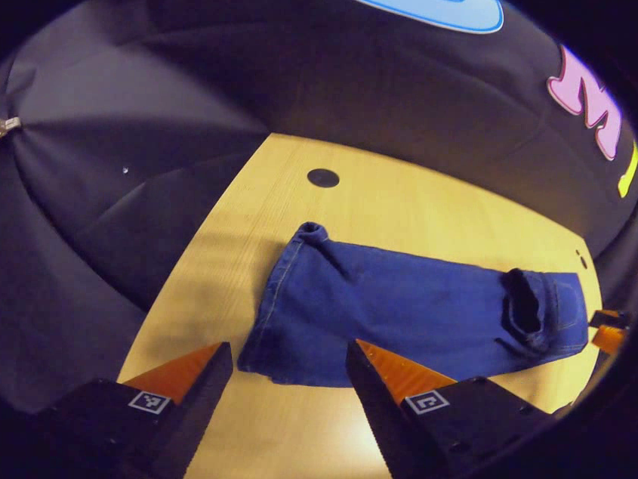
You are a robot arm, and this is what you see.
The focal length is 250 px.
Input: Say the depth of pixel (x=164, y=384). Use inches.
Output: approx. 2.8 in
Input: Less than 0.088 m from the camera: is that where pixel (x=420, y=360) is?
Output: no
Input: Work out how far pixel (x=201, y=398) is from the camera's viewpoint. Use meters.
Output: approx. 0.074 m
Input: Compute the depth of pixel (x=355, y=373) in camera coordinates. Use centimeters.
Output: approx. 12.0 cm
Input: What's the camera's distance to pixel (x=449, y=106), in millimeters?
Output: approx. 265 mm
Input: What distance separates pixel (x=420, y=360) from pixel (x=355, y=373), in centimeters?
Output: approx. 13.1 cm
